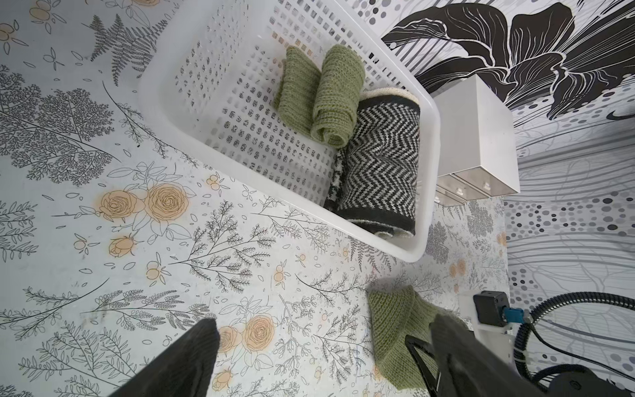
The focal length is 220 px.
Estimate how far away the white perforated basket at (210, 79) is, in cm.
26.5
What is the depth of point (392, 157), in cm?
33.2
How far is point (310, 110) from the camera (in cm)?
31.7
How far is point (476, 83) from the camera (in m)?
0.39
